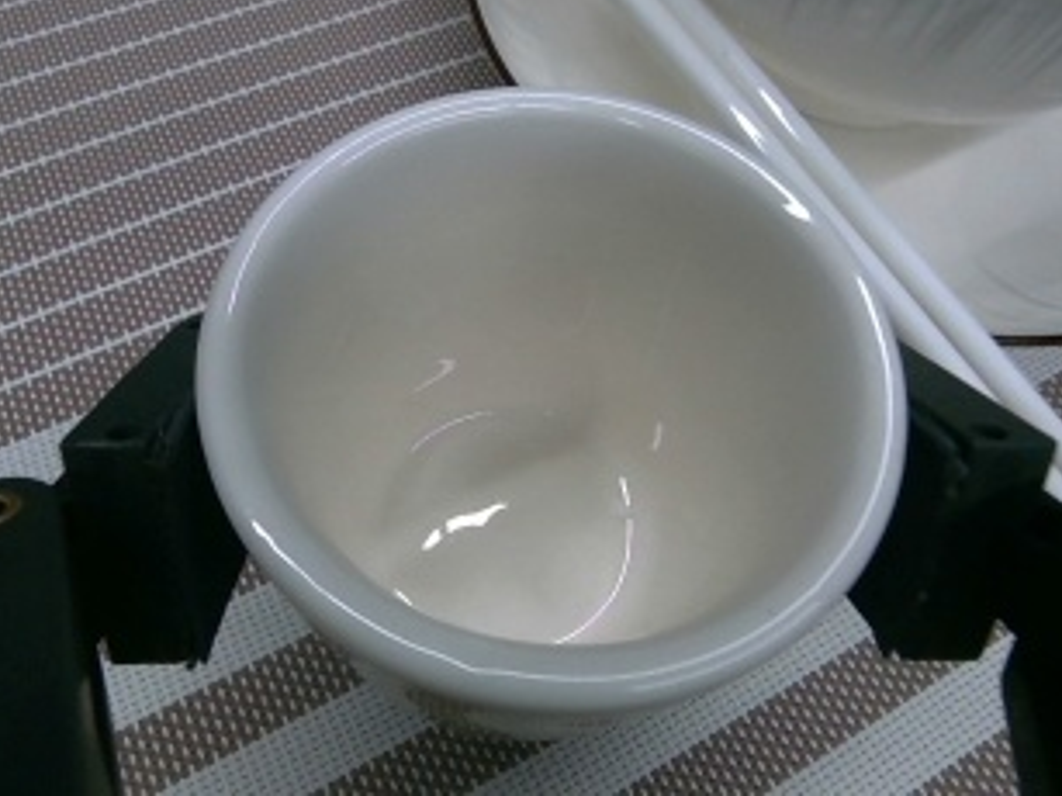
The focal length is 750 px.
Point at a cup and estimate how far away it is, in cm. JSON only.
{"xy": [544, 396], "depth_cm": 12.7}
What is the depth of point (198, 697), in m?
0.124
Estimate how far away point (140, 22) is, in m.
0.184
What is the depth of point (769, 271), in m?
0.093
